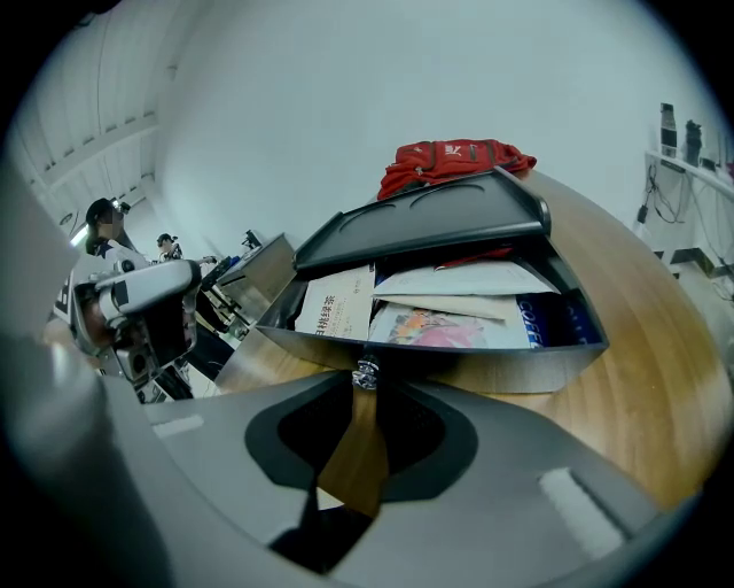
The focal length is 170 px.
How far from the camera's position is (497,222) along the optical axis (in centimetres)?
9.8

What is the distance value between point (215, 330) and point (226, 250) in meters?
1.13

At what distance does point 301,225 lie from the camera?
120.6cm

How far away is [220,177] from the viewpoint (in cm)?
105.2

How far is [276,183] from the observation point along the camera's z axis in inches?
39.04

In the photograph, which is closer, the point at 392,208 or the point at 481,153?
the point at 392,208

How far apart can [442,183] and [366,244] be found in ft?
0.47

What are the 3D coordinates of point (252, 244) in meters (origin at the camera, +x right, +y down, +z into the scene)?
(-1.112, -0.449, 1.471)

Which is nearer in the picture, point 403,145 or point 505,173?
point 505,173

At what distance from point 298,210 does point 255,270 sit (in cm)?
53.0

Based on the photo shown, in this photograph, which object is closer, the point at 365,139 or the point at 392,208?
the point at 392,208

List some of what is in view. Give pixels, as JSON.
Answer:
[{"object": "drawer knob", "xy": [364, 372]}]

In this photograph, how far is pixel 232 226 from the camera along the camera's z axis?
4.847 feet

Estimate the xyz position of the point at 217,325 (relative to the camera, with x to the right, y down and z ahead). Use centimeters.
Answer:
(-206.8, 48.3, 192.0)

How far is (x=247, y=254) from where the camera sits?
1331mm

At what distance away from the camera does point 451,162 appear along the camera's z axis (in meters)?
0.40

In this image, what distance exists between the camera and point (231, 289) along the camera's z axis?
4.574 feet

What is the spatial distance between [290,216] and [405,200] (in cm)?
122.5
